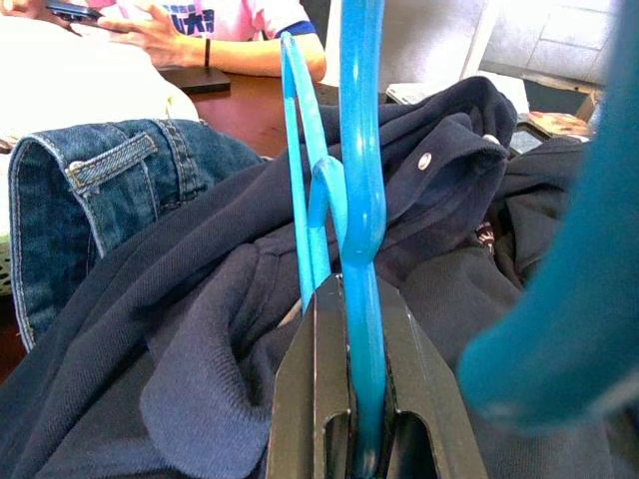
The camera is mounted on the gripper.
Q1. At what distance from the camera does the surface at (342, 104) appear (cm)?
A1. ~6.7 centimeters

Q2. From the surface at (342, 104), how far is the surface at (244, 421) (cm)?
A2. ~10.1 centimeters

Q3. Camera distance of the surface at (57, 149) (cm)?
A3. ~20.5 centimeters

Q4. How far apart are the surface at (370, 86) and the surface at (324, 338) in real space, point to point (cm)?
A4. ~4.6 centimeters

